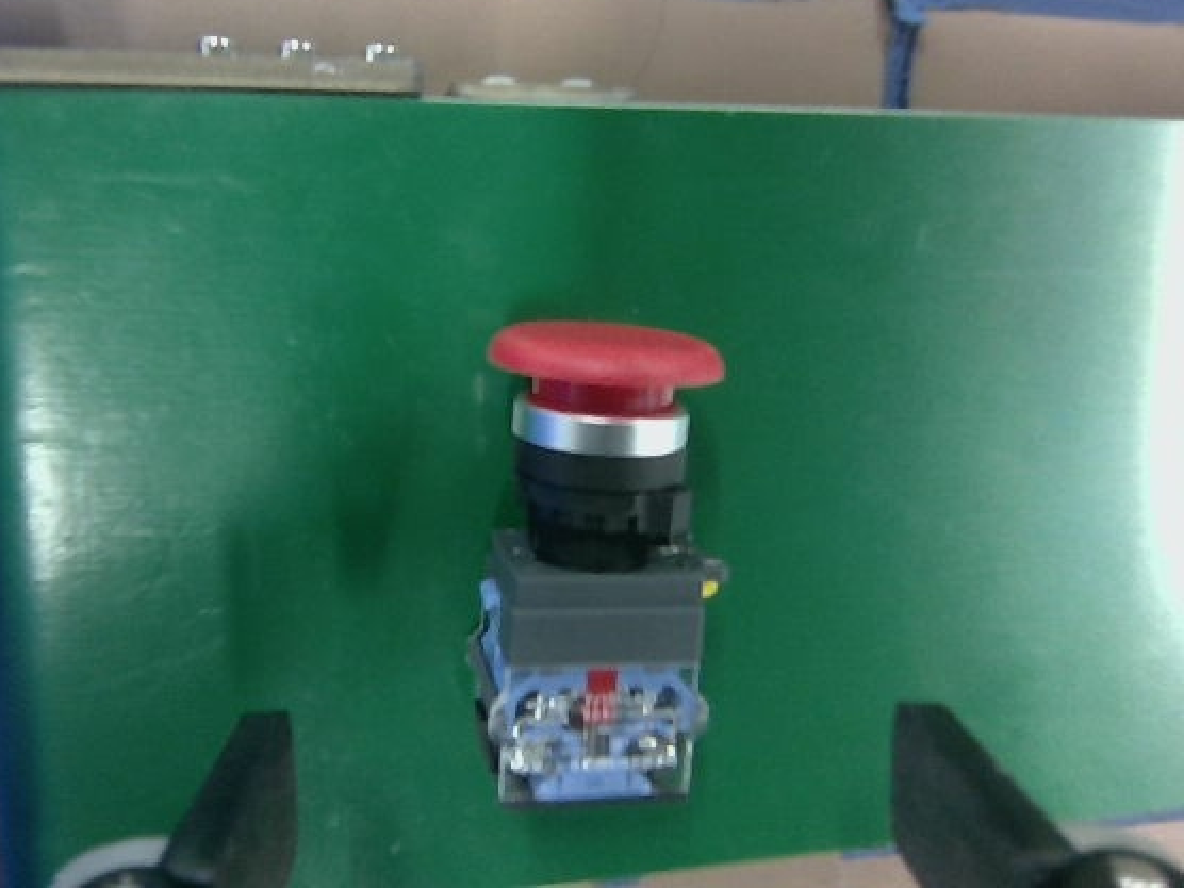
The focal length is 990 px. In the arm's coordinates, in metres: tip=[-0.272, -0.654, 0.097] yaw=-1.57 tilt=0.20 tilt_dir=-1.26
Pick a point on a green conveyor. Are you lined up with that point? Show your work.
Green conveyor: pixel (235, 297)
Where the gripper would land: (579, 726)
Error right in the image ≈ -0.054 m
Error up in the image ≈ 0.073 m
Image right, in the arm's axes = (cos(yaw), sin(yaw)) = (cos(-1.57), sin(-1.57)) = (0.001, -1.000)
Image up, in the arm's axes = (-sin(yaw), cos(yaw)) = (1.000, 0.001)
Move = error right × image right + error up × image up = -0.054 × (0.001, -1.000) + 0.073 × (1.000, 0.001) = (0.073, 0.054) m
New position = tip + move = (-0.272, -0.654) + (0.073, 0.054) = (-0.199, -0.600) m
Distance to move = √(0.073² + 0.054²) = 0.091 m
Lined up (within 0.02 m)? 0.091 ≥ 0.02, so no
